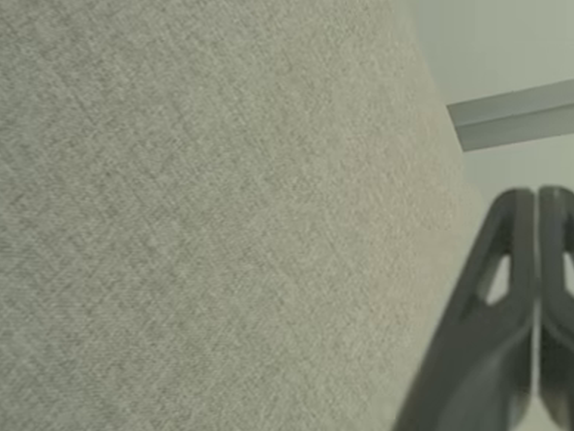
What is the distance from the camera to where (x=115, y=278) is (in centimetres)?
20.0

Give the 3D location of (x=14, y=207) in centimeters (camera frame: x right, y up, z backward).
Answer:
(-5.7, 0.2, -18.0)

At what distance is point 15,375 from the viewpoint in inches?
6.93

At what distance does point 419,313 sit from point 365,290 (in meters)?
0.055

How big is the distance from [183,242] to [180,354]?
0.101ft

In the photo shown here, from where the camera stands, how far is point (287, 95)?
276 millimetres

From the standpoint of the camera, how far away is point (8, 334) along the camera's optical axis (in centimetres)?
17.6

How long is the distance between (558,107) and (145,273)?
2.070 feet

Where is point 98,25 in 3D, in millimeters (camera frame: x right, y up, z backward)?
(-47, 49, -205)

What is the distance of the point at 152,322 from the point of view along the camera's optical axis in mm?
208

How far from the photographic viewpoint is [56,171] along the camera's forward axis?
190 millimetres

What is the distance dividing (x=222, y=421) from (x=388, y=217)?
13.8 cm

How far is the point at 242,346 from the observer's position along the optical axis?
23.5 centimetres

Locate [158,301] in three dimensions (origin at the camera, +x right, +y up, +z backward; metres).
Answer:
(-0.032, -0.023, -0.210)

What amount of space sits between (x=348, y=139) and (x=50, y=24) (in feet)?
0.472

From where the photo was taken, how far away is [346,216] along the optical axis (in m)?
0.299

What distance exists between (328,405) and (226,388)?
0.054 meters

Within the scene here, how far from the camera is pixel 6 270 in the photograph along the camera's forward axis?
0.177 m
